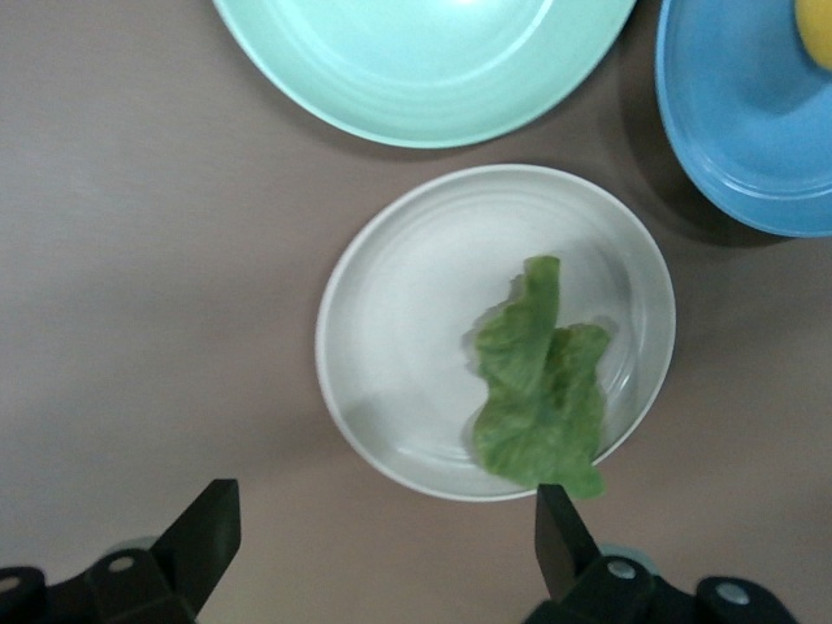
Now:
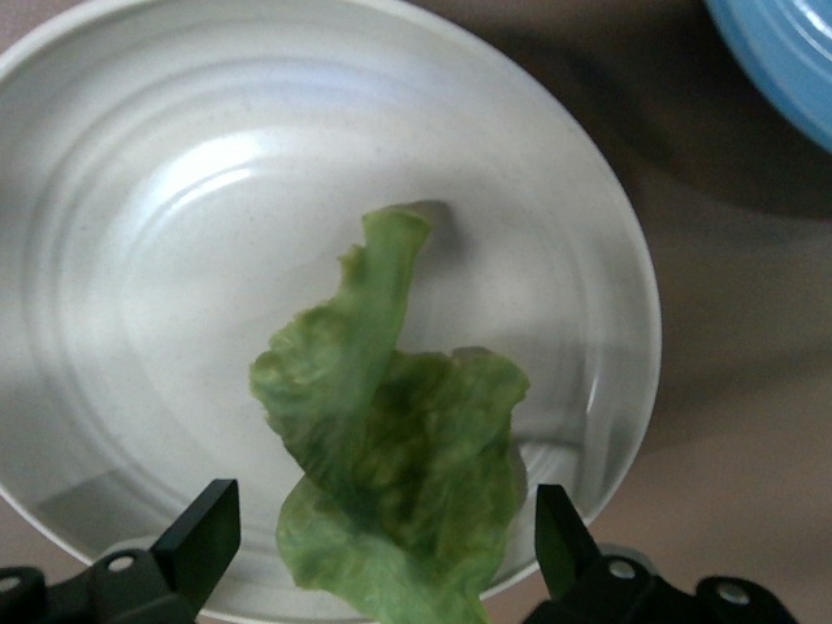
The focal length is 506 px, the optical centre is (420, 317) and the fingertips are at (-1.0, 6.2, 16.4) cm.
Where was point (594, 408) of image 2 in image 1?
[643, 349]
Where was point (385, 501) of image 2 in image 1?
[551, 399]
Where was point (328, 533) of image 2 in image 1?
[516, 424]
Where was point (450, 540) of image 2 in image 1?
[579, 423]
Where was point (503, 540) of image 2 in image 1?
[599, 432]
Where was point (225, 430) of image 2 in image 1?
[439, 383]
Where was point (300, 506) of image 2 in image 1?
[494, 415]
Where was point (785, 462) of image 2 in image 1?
[743, 380]
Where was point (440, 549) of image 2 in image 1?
[575, 427]
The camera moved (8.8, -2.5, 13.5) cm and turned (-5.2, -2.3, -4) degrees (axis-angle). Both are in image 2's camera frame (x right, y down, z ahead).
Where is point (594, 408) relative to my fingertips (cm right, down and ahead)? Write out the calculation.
Match in image 1: (643, 349)
Lens distortion: small
Corrected for the turn = (643, 349) rotated by (5.2, 2.3, 4) degrees = (666, 320)
Disparity in y = 320 - 408 = -88 px
Pixels from centre = 320 - 317 = 3 px
Depth = (focal length · move down - pixels from centre · move ahead) / disparity = (506 · (-2.5) - 3 · 13.5) / (-88) = (-1265 - 40.5) / (-88) = -1305.5 / (-88) = 14.8 cm
Right of the camera = (x - centre x) · depth / focal length = (594 - 420) · 14.8 / 506 = 5.1 cm
Down from the camera = (y - centre y) · depth / focal length = (408 - 317) · 14.8 / 506 = 2.7 cm
Offset = (right, down, depth) - fingertips = (5.1, 2.7, 14.8) - (-1.0, 6.2, 16.4) = (6.1, -3.5, -1.6) cm
Would closing now pinch that exact spot? no
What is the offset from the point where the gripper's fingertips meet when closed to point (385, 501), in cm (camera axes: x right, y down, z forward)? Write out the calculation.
Match in image 1: (551, 399)
Lens distortion: small
Corrected for the turn = (551, 399) rotated by (5.2, 2.3, 4) degrees = (567, 363)
Disparity in x = 567 - 385 = 182 px
Pixels from centre = 567 - 420 = 147 px
Depth = (focal length · move right - pixels from centre · move ahead) / disparity = (506 · 8.8 - 147 · 13.5) / 182 = (4452.8 - 1984.5) / 182 = 2468.3 / 182 = 13.6 cm
Right of the camera = (x - centre x) · depth / focal length = (385 - 420) · 13.6 / 506 = -0.9 cm
Down from the camera = (y - centre y) · depth / focal length = (501 - 317) · 13.6 / 506 = 4.9 cm
Offset = (right, down, depth) - fingertips = (-0.9, 4.9, 13.6) - (-1.0, 6.2, 16.4) = (0.1, -1.3, -2.8) cm
Would closing now pinch that exact spot? maybe
